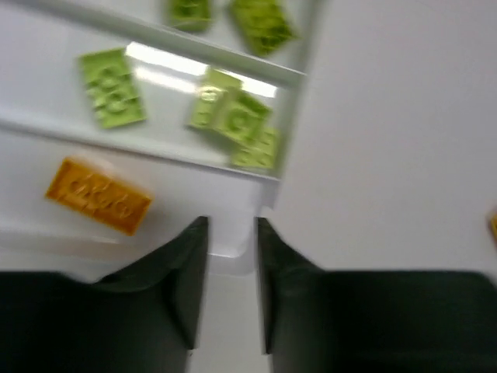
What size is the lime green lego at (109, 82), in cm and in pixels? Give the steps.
Actual size ≈ 4.8 cm
Endpoints: (99, 52), (123, 124)
Size in pixels = √((123 − 99)² + (124 − 52)²) = 76 px
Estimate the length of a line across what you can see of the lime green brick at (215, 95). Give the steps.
Actual size ≈ 4.7 cm
Endpoints: (198, 128), (226, 74)
Size in pixels = √((226 − 198)² + (128 − 74)²) = 61 px
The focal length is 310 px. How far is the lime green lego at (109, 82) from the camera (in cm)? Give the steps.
Distance = focal length × actual size ÷ size in pixels = 310 × 4.8 ÷ 76 = 19.6 cm
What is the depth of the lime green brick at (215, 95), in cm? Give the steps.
Distance = focal length × actual size ÷ size in pixels = 310 × 4.7 ÷ 61 = 23.9 cm
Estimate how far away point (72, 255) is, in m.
0.231
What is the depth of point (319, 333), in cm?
3.9
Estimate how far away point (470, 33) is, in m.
0.294
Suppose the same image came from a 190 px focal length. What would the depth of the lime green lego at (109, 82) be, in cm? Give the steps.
Distance = focal length × actual size ÷ size in pixels = 190 × 4.8 ÷ 76 = 12.0 cm
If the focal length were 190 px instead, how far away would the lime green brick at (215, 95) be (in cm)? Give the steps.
Distance = focal length × actual size ÷ size in pixels = 190 × 4.7 ÷ 61 = 14.6 cm
